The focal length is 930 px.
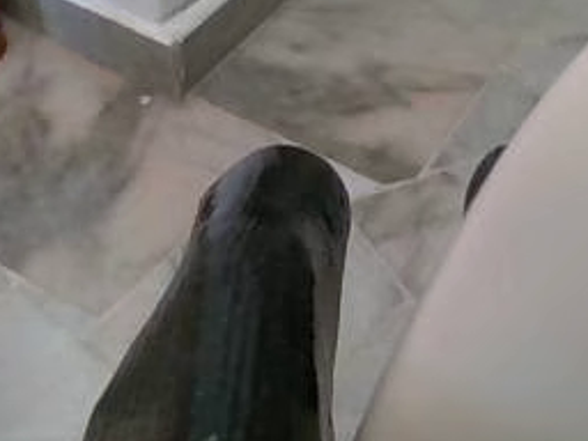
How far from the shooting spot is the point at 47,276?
0.962 meters

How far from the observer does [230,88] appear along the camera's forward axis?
1.134 meters

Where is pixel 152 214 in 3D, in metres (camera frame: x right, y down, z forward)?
(-0.153, -0.007, 1.011)

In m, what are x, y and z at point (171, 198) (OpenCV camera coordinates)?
(-0.134, -0.025, 1.025)

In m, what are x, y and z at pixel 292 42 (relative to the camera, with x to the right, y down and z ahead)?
(0.001, -0.232, 1.190)

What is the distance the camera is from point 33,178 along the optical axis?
3.413 feet

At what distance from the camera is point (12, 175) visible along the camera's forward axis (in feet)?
3.420

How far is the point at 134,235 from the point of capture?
0.994 metres

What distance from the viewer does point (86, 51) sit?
1.151 m

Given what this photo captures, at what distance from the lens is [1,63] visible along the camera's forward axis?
115.2 centimetres

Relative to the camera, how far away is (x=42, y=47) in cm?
117.0

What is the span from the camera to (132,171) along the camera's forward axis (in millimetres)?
1046
